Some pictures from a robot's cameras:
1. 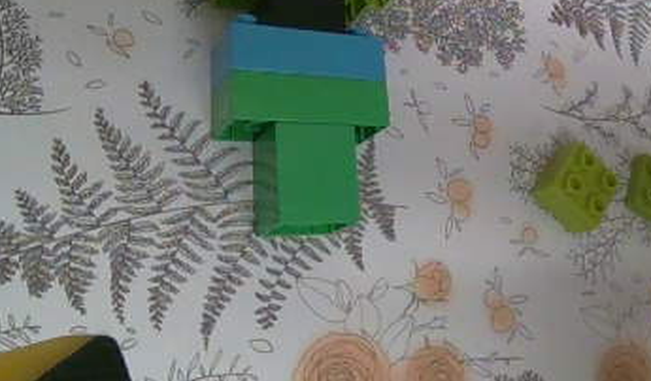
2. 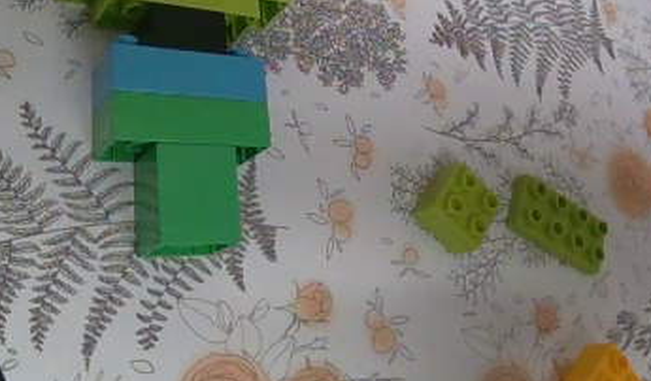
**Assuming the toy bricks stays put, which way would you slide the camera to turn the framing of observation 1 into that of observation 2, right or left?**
right

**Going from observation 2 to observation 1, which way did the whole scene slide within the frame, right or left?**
right

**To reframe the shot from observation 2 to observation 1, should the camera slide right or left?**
left

